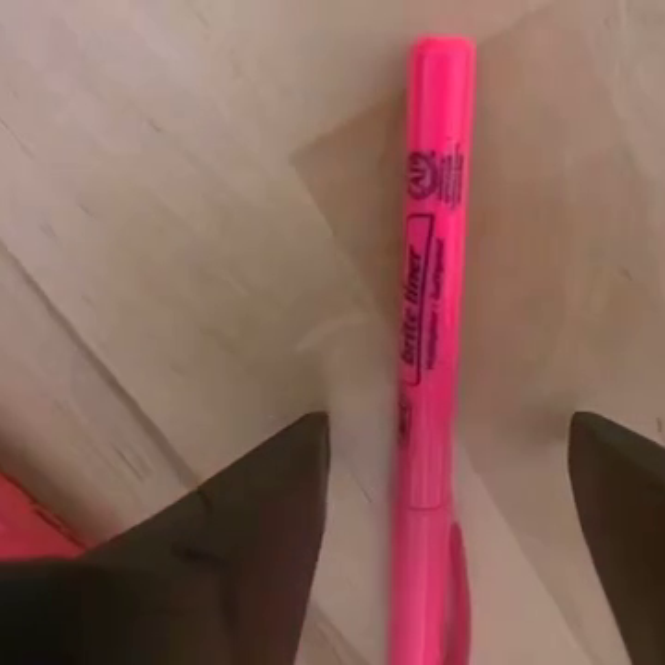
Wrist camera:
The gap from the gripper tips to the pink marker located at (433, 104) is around 6 centimeters.
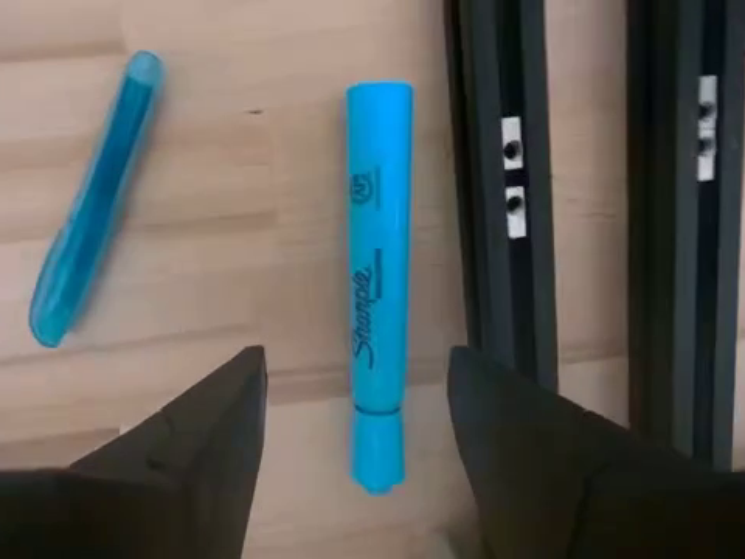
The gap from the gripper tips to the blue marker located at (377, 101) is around 7 centimeters.
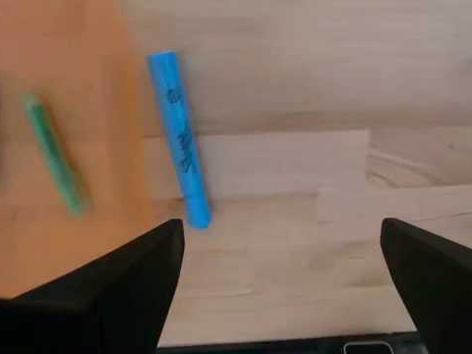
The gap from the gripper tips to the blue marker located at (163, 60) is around 14 centimeters.
